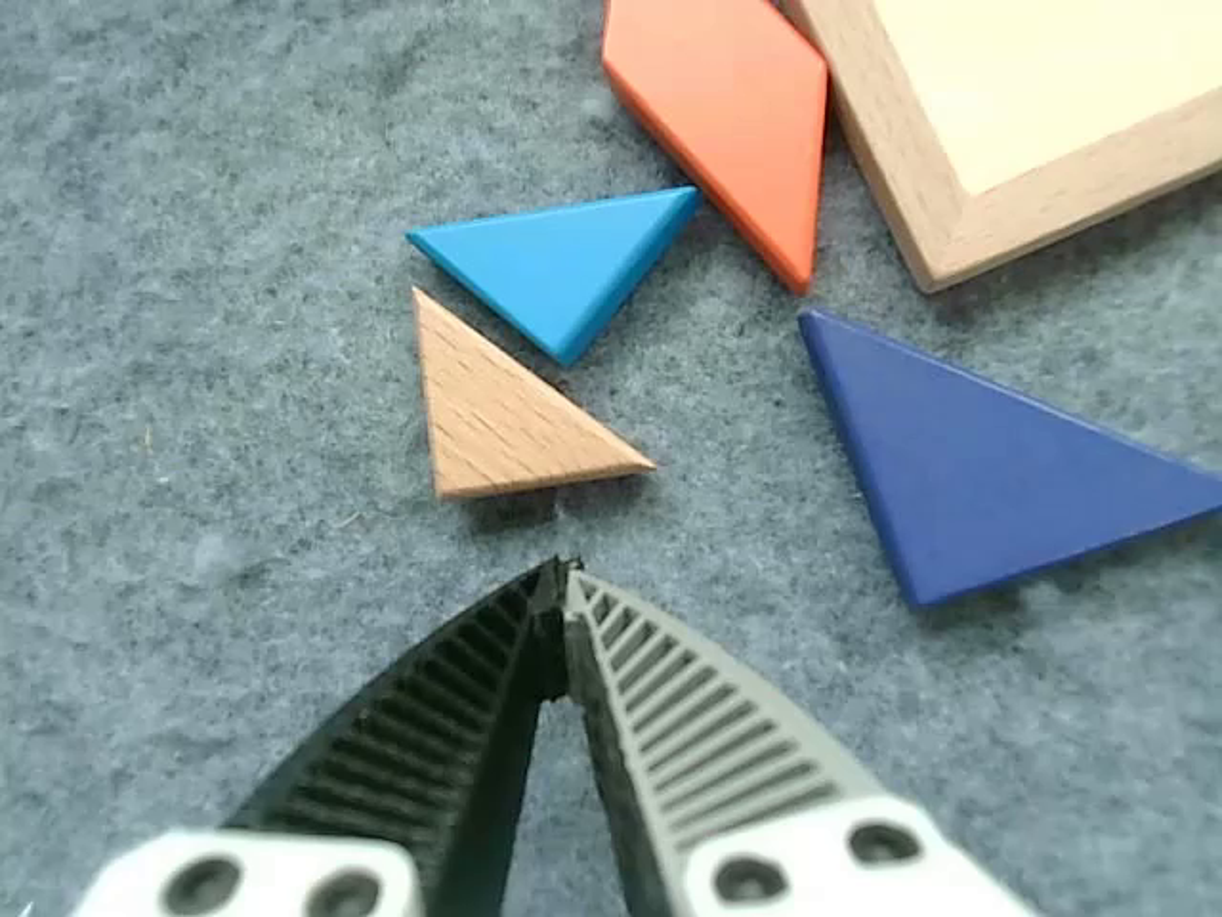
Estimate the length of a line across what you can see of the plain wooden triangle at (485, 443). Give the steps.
True size ≈ 2.3 cm
Edge pixels: (448, 495), (535, 377)
Apparent size = √((535 − 448)² + (495 − 377)²) = 147 px
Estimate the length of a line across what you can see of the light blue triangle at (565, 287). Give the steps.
True size ≈ 2.4 cm
Edge pixels: (553, 209), (576, 358)
Apparent size = √((576 − 553)² + (358 − 209)²) = 151 px
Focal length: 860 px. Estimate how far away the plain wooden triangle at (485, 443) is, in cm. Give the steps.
Distance from the camera = focal length × true size ÷ apparent size = 860 × 2.3 ÷ 147 = 13.5 cm
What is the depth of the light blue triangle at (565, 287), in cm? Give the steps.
Distance from the camera = focal length × true size ÷ apparent size = 860 × 2.4 ÷ 151 = 13.7 cm
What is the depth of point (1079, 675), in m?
0.126
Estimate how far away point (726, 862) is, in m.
0.070
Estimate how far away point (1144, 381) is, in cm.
12.8
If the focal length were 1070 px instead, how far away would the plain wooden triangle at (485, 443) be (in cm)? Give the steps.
Distance from the camera = focal length × true size ÷ apparent size = 1070 × 2.3 ÷ 147 = 16.7 cm
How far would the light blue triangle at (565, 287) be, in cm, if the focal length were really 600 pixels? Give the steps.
Distance from the camera = focal length × true size ÷ apparent size = 600 × 2.4 ÷ 151 = 9.5 cm
